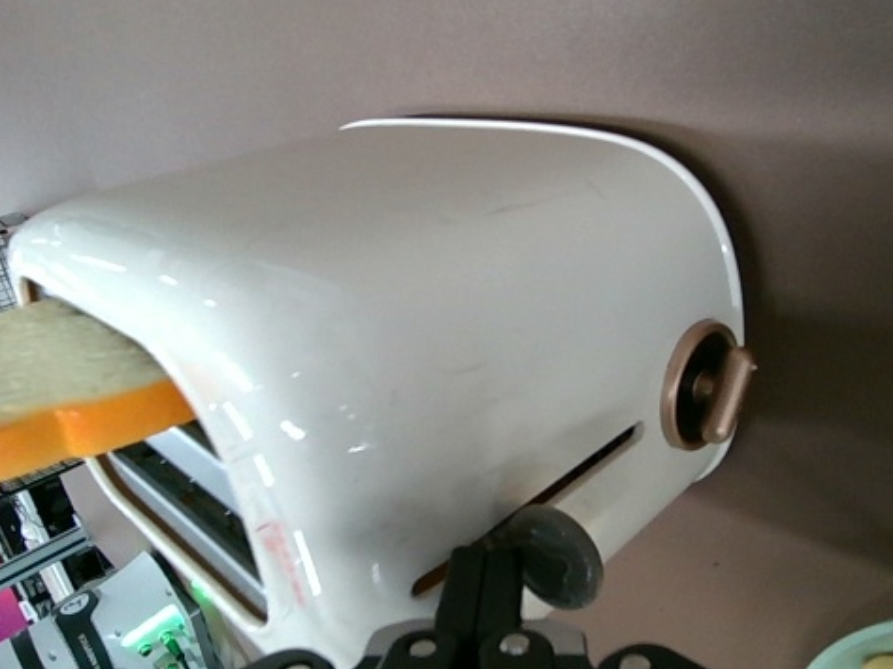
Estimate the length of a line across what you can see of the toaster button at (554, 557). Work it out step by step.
Physical span ≈ 2.4 cm
Edge pixels: (512, 515), (594, 597)
Apparent span = √((594 − 512)² + (597 − 515)²) = 116 px
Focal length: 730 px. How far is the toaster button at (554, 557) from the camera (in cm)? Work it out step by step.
Distance = focal length × physical span ÷ apparent span = 730 × 2.4 ÷ 116 = 15.1 cm
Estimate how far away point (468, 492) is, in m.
0.154
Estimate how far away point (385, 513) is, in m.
0.144
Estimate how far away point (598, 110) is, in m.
0.257
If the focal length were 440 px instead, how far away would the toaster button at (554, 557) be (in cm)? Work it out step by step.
Distance = focal length × physical span ÷ apparent span = 440 × 2.4 ÷ 116 = 9.1 cm
